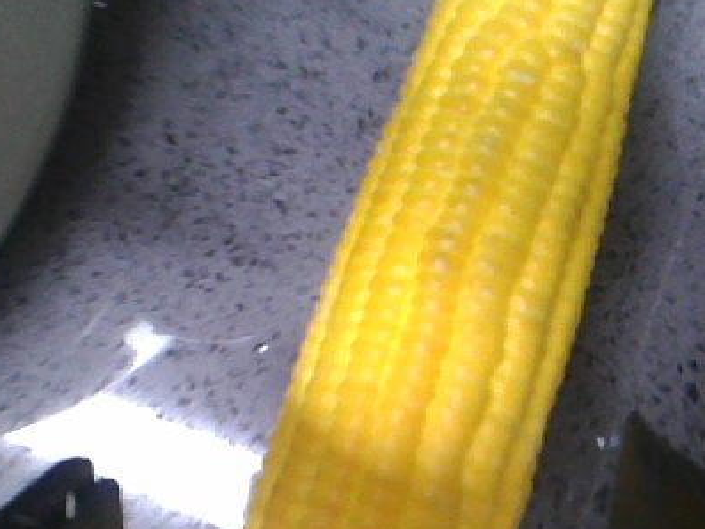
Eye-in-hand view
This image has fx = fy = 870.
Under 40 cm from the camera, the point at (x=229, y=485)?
yes
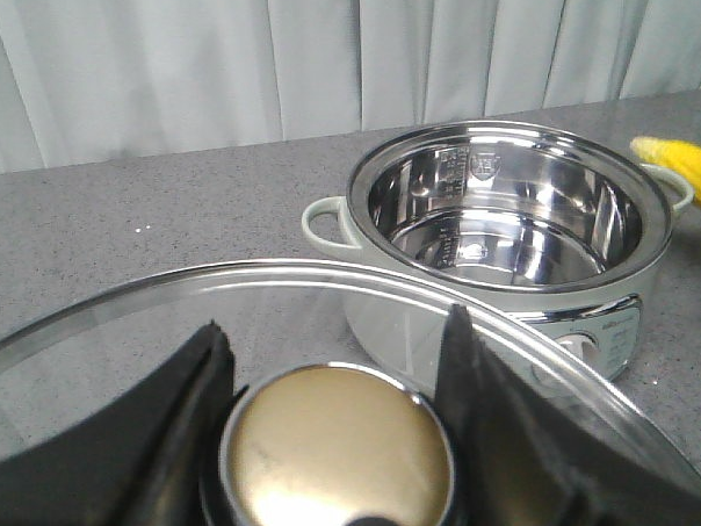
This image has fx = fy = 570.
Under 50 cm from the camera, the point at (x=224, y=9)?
no
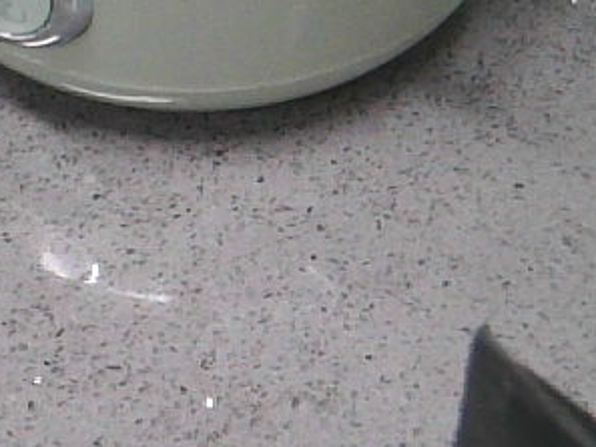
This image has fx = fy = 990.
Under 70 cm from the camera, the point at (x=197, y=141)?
yes
